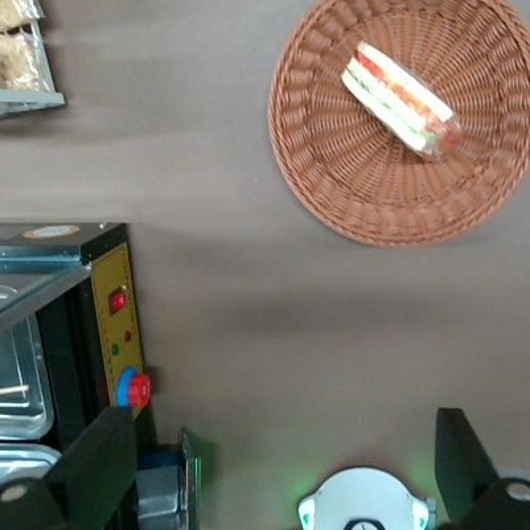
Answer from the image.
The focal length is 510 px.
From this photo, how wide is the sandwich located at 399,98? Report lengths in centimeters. A grasp on the sandwich located at 399,98 requires a jaw opening of about 5.2 cm.
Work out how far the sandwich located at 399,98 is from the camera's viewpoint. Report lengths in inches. In camera coordinates, the sandwich located at 399,98 has a depth of 19.8 in.
